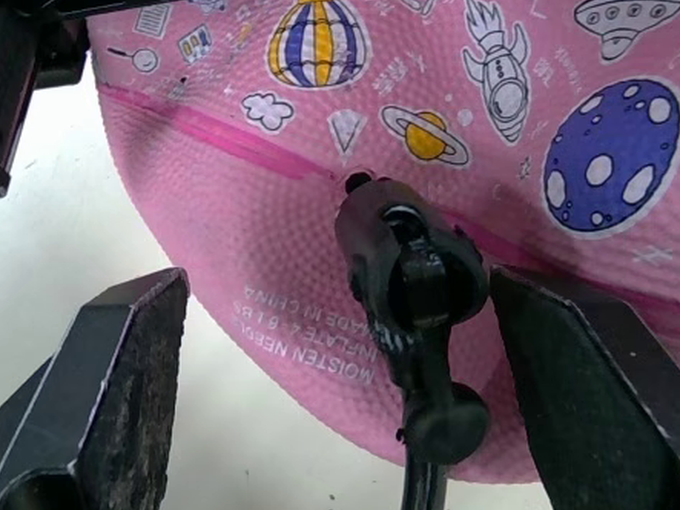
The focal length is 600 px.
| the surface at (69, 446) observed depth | 0.058 meters |
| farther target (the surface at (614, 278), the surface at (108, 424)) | the surface at (614, 278) |
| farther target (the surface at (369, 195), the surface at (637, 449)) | the surface at (369, 195) |
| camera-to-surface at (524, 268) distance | 0.111 meters |
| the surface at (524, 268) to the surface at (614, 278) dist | 0.020 meters |
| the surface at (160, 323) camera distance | 0.087 meters |
